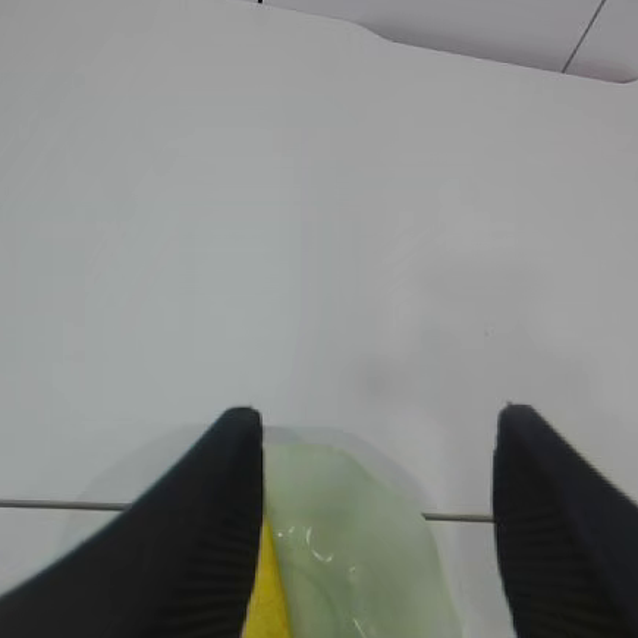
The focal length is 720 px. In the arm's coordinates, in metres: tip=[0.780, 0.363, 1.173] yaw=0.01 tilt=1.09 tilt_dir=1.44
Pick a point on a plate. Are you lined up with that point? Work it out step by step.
Plate: pixel (367, 556)
Going straight down, the gripper lands: below the image
Error right in the image ≈ 0.101 m
Error up in the image ≈ 0.111 m
Image right, in the arm's axes = (cos(yaw), sin(yaw)) = (cos(0.01), sin(0.01)) = (1.000, 0.010)
Image up, in the arm's axes = (-sin(yaw), cos(yaw)) = (-0.010, 1.000)
Move = error right × image right + error up × image up = 0.101 × (1.000, 0.010) + 0.111 × (-0.010, 1.000) = (0.100, 0.112) m
New position = tip + move = (0.780, 0.363) + (0.100, 0.112) = (0.880, 0.475) m
Distance to move = √(0.100² + 0.112²) = 0.150 m
Lined up (within 0.02 m)? 0.150 ≥ 0.02, so no
